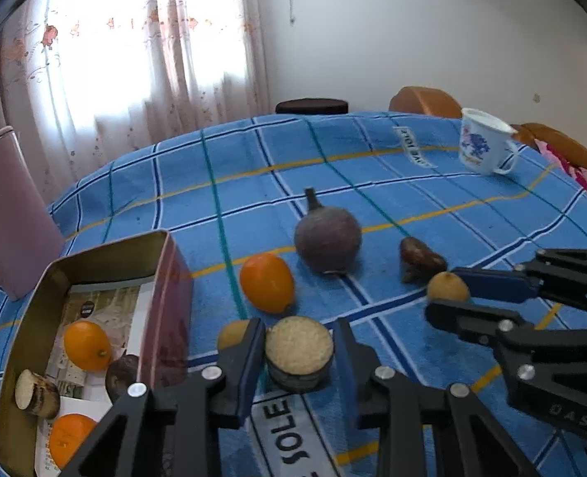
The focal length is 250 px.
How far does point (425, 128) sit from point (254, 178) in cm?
31.7

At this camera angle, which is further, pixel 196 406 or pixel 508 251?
pixel 508 251

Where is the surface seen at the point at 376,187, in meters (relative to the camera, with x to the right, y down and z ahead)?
(0.097, -0.062, 0.285)

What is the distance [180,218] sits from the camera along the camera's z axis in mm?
265

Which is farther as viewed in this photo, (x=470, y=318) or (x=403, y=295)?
(x=403, y=295)

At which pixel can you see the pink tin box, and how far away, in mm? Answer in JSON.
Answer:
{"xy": [174, 293], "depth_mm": 147}

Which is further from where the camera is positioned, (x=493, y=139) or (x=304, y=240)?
(x=493, y=139)

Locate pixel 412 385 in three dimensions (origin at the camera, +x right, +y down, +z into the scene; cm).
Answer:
(3.8, 4.7, 6.5)

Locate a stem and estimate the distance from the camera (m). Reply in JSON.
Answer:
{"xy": [312, 199], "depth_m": 0.179}

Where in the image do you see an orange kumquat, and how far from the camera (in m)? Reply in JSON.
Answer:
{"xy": [267, 283], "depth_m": 0.149}

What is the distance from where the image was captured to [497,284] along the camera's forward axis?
4.18 inches

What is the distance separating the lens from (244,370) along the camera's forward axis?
0.079 metres

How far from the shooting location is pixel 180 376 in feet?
0.390

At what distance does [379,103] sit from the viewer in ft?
6.853

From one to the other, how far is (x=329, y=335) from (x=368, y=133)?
13.26 inches

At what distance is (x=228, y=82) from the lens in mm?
1650

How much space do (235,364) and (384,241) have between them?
6.60 inches

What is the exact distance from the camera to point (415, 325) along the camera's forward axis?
143 mm

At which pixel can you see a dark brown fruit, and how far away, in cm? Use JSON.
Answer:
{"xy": [422, 258], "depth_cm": 15.8}

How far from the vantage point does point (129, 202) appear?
298 mm

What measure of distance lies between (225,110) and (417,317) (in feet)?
6.244
